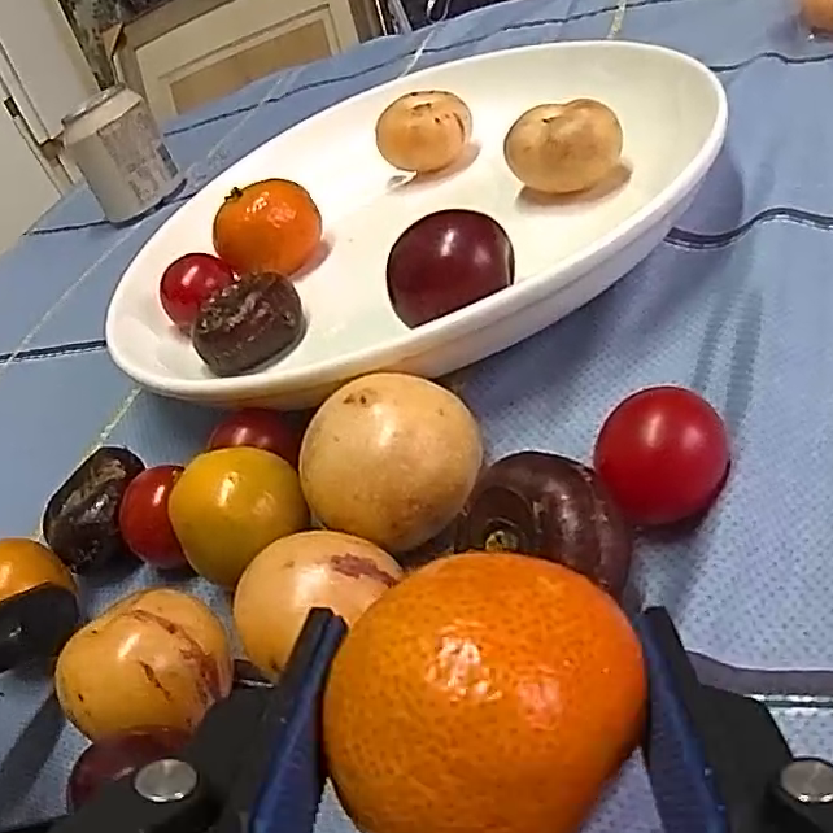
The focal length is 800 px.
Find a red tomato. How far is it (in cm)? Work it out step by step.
Pixel: (659, 453)
Edges: (628, 397), (701, 512)
Apparent span = sqrt((701 - 628)^2 + (512 - 397)^2) = 136 px
True span ≈ 3.0 cm
Depth = focal length * true span / apparent span = 800 * 3.0 / 136 = 17.6 cm
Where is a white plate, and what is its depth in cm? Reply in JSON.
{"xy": [659, 120], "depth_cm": 29.6}
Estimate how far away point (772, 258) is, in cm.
23.6
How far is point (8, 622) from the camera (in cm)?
18.0
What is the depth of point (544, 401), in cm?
22.6
